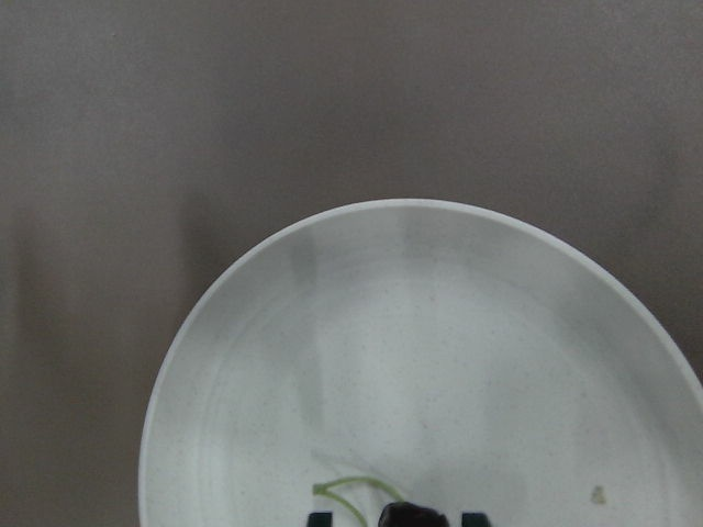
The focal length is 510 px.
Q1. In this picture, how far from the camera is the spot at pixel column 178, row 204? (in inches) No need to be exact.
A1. 10 inches.

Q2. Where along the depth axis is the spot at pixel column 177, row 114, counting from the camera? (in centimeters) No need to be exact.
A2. 25 centimeters.

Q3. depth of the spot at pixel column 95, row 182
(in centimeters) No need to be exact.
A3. 26 centimeters.

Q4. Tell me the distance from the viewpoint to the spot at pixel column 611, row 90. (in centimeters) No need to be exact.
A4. 19 centimeters.

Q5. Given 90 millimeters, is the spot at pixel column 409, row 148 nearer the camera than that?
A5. No.

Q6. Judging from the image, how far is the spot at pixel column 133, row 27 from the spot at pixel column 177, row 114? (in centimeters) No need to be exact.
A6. 6 centimeters.

